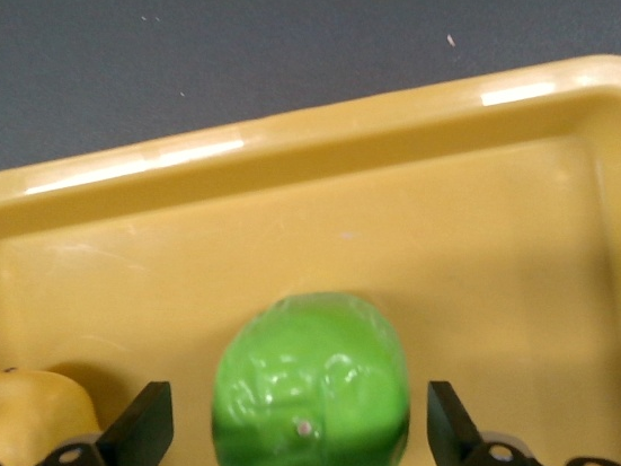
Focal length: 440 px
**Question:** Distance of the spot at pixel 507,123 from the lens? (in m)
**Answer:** Roughly 0.18 metres

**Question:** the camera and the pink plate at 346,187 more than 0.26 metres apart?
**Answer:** No pink plate visible

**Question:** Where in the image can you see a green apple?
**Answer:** 311,405

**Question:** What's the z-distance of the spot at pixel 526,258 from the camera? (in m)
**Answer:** Roughly 0.19 metres

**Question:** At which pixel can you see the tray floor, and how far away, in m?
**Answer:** 497,263, 0.19 metres

